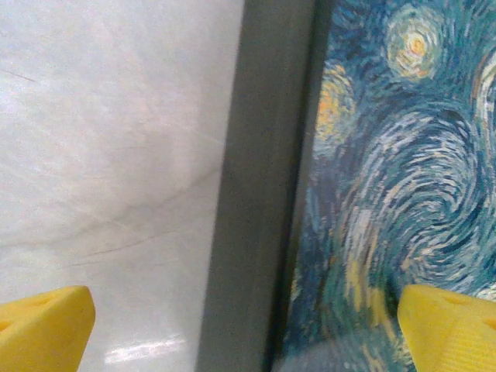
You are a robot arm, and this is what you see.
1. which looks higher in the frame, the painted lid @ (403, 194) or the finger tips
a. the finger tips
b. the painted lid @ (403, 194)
b.
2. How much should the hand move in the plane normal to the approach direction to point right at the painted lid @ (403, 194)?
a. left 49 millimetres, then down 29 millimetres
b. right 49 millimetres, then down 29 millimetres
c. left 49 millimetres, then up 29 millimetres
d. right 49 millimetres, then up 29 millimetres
d.
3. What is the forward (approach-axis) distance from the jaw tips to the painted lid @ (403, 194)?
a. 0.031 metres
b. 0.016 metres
b.
